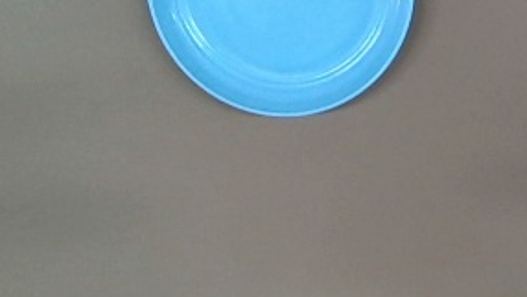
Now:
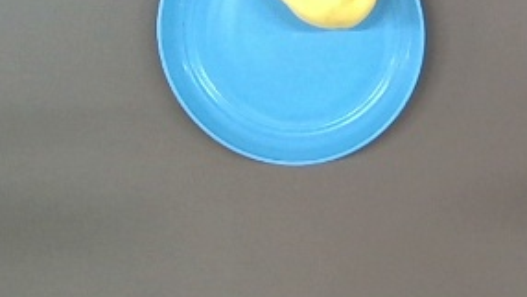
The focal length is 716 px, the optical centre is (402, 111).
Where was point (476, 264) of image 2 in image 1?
[469, 215]
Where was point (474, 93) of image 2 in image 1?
[465, 42]
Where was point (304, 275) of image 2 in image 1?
[299, 228]
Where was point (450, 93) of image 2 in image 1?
[441, 43]
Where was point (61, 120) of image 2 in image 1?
[53, 75]
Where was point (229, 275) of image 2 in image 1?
[224, 228]
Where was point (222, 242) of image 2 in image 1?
[216, 195]
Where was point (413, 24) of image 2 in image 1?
out of view
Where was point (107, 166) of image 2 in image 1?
[100, 121]
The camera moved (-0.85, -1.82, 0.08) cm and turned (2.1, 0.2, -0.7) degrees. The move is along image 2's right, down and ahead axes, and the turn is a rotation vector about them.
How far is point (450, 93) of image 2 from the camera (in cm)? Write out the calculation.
In image 1: (441, 43)
Lens distortion: small
Corrected for the turn = (441, 43) rotated by (-2.1, -0.2, 0.7) degrees = (439, 70)
Shift in y = 70 − 93 = -23 px
Pixels from centre = 70 − 111 = -41 px
Depth = (focal length × move down − pixels from centre × move ahead) / shift = (716 × (-1.82) − (-41) × 0.08) / (-23) = (-1303.12 − (-3.28)) / (-23) = -1299.84 / (-23) = 56.5 cm
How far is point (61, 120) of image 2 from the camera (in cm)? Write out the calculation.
In image 1: (53, 75)
Lens distortion: small
Corrected for the turn = (53, 75) rotated by (-2.1, -0.2, 0.7) degrees = (51, 97)
Shift in y = 97 − 120 = -23 px
Pixels from centre = 97 − 111 = -14 px
Depth = (focal length × move down − pixels from centre × move ahead) / shift = (716 × (-1.82) − (-14) × 0.08) / (-23) = (-1303.12 − (-1.12)) / (-23) = -1302 / (-23) = 56.6 cm
